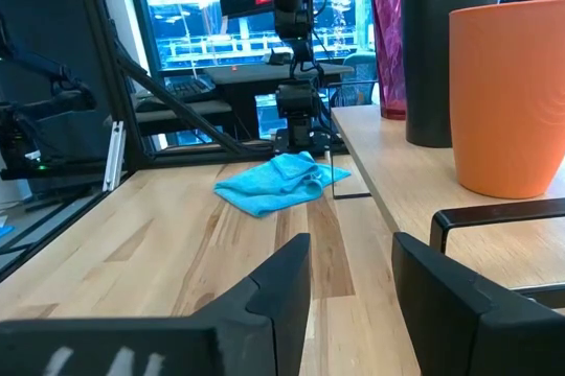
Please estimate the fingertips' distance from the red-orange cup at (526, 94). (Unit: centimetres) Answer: approx 12.7 centimetres
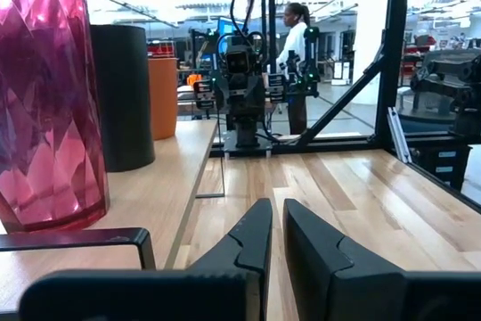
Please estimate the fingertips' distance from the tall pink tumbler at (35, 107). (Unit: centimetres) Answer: approx 14.3 centimetres
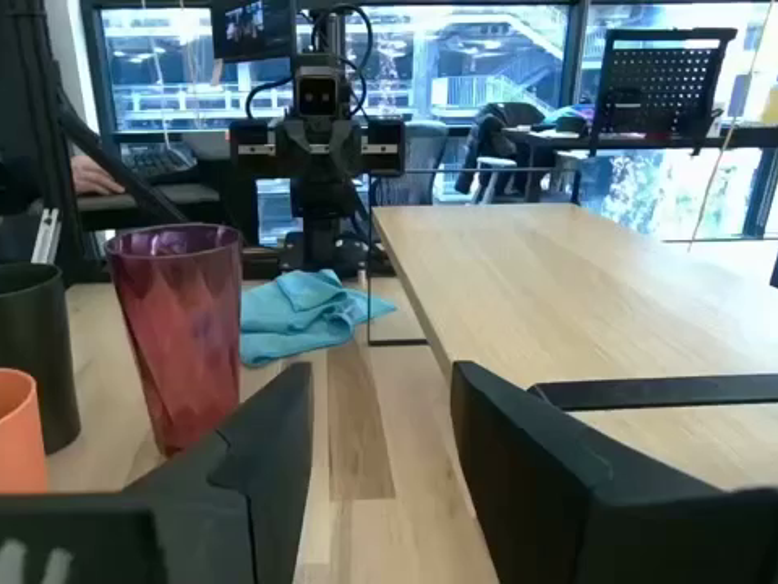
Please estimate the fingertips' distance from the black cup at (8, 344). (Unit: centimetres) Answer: approx 33.0 centimetres
